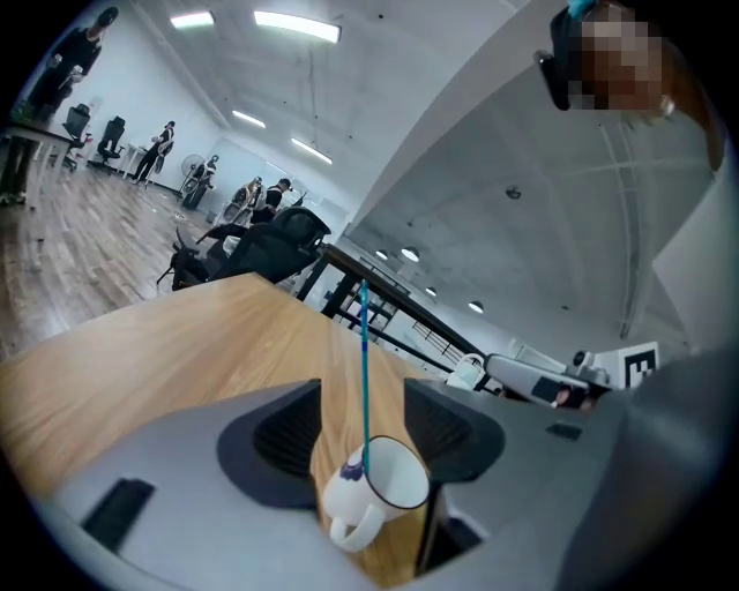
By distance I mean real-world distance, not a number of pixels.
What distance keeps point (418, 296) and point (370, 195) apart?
4.991 metres

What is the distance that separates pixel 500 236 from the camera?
10.374 ft

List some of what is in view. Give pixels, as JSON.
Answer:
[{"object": "cup", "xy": [388, 486]}, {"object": "star stick", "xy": [364, 371]}]

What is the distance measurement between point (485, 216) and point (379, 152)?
2.755 m

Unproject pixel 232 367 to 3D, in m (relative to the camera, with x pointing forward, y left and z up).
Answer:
(0.207, 0.197, -0.107)

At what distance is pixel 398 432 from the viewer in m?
0.293

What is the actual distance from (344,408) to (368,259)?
685.9 centimetres

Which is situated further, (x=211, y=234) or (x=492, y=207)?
(x=492, y=207)

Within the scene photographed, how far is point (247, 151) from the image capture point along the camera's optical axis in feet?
10.968

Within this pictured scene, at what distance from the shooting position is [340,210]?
194.68 inches

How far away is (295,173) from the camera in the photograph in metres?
4.058

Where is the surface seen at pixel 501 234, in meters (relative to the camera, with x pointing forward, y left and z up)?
(3.111, -2.907, 1.296)

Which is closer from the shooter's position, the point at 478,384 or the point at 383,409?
the point at 383,409

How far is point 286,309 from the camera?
51.1cm

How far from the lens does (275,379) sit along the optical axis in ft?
0.806

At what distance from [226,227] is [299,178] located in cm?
432.7

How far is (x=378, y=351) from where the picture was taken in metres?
0.687

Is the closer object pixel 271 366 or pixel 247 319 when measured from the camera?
pixel 271 366
